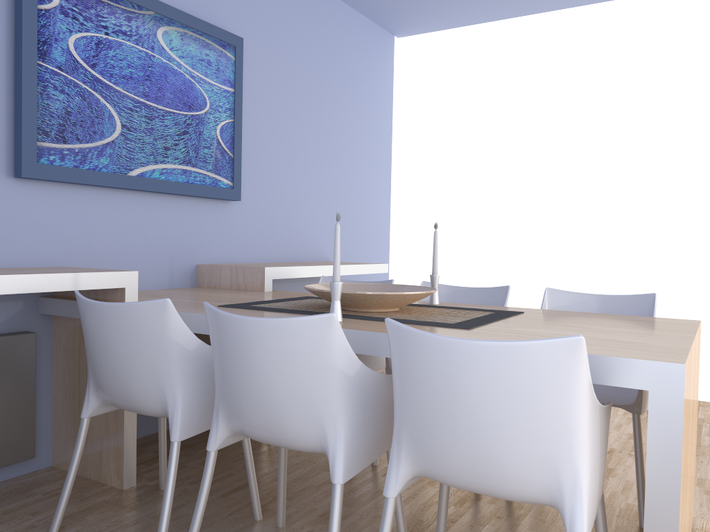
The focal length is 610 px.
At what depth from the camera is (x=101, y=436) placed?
2.42 m

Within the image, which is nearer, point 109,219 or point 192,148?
point 109,219

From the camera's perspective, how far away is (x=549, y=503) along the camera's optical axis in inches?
50.5

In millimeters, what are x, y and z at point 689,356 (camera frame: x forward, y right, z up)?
(1466, 798, -216)

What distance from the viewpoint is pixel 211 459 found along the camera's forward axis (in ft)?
5.71

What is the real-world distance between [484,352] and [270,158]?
277 centimetres

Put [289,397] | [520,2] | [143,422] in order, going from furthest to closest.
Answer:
[520,2] > [143,422] > [289,397]

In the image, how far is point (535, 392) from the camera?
122cm

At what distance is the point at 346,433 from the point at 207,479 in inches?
18.6

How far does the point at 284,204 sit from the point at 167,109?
1.09 meters

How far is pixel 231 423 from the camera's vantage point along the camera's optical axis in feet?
5.62

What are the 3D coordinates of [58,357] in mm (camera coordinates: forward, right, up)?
(2554, -1231, -382)

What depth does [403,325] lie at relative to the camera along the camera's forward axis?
136 cm

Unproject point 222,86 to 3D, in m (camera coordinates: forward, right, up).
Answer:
(3.29, -0.71, 0.96)

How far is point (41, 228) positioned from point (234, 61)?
4.65 feet

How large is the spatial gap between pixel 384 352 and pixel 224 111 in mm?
2094

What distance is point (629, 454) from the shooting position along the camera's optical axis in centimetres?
290

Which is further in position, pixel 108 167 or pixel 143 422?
pixel 143 422

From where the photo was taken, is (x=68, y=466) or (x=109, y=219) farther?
(x=109, y=219)

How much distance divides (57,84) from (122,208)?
0.61 m

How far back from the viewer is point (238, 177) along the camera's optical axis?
11.2ft

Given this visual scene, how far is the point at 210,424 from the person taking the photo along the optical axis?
194 cm

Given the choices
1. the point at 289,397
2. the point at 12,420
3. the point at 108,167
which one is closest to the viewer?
the point at 289,397
